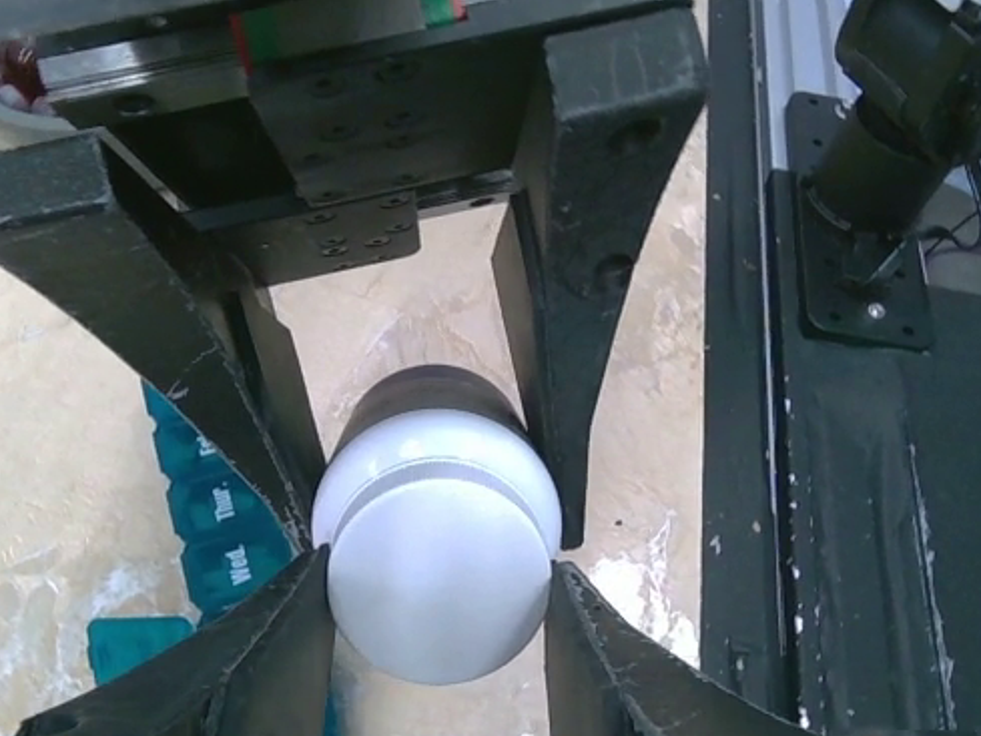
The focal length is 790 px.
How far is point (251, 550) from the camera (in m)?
0.302
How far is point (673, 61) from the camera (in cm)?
10.2
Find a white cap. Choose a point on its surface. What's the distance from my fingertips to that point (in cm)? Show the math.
Where the fingertips would meet: pixel (438, 577), depth ≈ 14.8 cm
White cap: pixel (436, 546), depth ≈ 13.2 cm
Ahead = object depth - fingertip depth = 13.2 - 14.8 = -1.6 cm
Right of the fingertips ≈ 0.0 cm
Down from the fingertips ≈ -0.8 cm
Total distance = sqrt(ahead^2 + right^2 + down^2) = sqrt((-1.6)^2 + 0.0^2 + (-0.8)^2) = 1.8 cm
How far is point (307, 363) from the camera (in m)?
0.375
